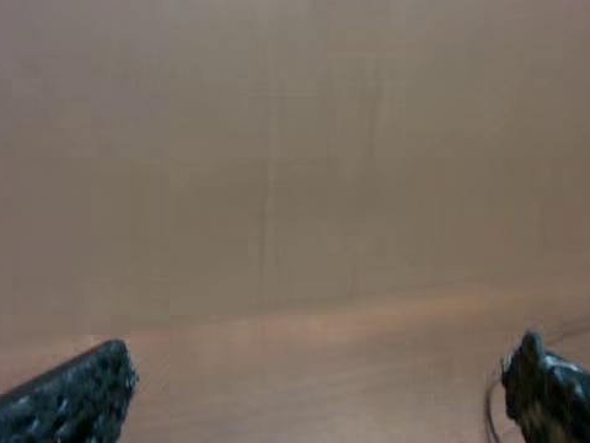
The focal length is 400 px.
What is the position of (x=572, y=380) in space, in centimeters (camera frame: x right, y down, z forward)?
(5.3, 3.0, 7.2)

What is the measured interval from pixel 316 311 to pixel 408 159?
0.27 m

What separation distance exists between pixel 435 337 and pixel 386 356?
0.09m

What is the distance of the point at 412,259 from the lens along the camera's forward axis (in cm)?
64.6

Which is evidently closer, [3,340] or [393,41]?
[393,41]

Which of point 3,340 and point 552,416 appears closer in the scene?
point 552,416

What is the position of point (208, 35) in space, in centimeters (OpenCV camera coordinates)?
(-9.5, -20.5, 44.7)

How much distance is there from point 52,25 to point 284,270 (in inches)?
15.67

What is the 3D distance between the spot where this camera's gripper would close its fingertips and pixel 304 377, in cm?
45.1

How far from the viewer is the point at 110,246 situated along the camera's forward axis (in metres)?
0.53

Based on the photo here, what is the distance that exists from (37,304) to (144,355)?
0.505ft

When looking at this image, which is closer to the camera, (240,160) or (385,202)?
(240,160)

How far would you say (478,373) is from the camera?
0.52 m

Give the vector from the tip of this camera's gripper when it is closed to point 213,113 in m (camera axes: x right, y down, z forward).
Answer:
(-0.103, -0.162, 0.390)

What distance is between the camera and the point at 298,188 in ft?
1.81

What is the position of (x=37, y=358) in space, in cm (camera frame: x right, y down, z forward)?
(-32.8, 17.6, 53.5)

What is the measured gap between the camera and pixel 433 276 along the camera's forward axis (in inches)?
26.40

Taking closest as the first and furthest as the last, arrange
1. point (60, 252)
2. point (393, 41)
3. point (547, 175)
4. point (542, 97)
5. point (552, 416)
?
1. point (552, 416)
2. point (393, 41)
3. point (60, 252)
4. point (542, 97)
5. point (547, 175)

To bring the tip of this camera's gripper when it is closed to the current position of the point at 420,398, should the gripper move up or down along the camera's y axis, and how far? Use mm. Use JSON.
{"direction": "down", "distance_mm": 187}

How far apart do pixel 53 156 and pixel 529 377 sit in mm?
516

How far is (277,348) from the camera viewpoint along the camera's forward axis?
0.56 metres

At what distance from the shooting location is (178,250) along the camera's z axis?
21.85 inches

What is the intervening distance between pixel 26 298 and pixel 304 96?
1.448 ft

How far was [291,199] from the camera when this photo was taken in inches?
21.91

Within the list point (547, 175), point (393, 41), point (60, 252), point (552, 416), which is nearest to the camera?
point (552, 416)

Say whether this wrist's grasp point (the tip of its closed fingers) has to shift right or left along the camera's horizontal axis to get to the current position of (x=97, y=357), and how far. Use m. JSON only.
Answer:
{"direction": "left", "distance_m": 0.048}

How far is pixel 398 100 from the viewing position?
52.3 cm
